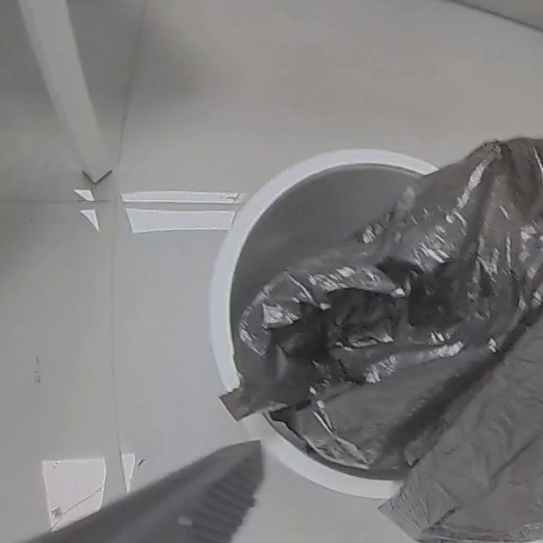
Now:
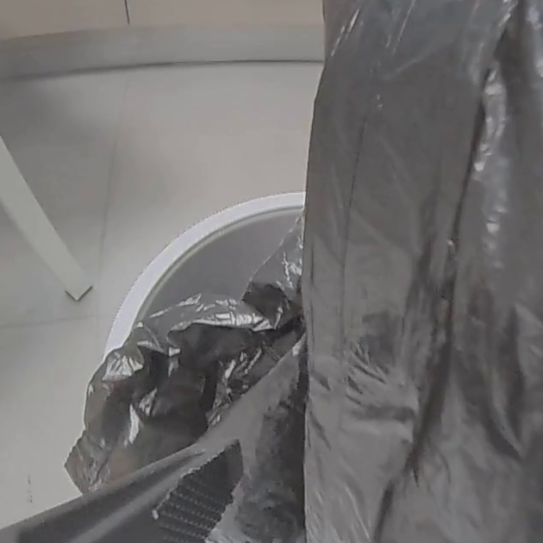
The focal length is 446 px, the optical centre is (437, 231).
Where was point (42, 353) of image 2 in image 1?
[56, 233]
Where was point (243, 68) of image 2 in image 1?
out of view
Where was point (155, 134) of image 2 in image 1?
[185, 17]
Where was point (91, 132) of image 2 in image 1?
[118, 1]
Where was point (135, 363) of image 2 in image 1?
[292, 313]
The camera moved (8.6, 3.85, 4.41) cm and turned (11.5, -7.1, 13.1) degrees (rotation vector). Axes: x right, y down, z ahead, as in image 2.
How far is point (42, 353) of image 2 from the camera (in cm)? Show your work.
In image 1: (56, 233)
Lens distortion: too large to triangulate
Depth ≈ 37.0 cm
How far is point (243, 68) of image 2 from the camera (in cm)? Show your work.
In image 1: out of view, so can't triangulate
Depth ≈ 72.0 cm
